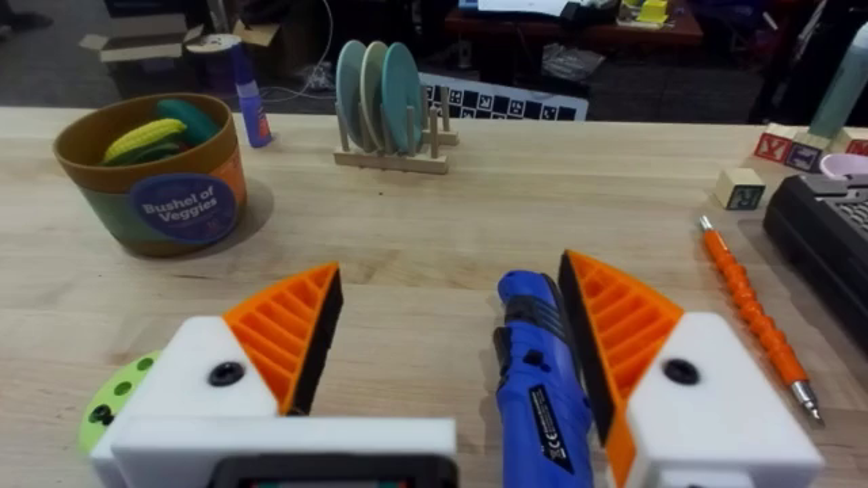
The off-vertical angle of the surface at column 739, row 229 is 90°.
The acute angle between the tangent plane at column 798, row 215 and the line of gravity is 6°.
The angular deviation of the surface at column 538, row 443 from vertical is 79°.
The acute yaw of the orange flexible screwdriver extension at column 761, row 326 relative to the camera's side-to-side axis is 89°.
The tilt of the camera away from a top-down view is 50°.
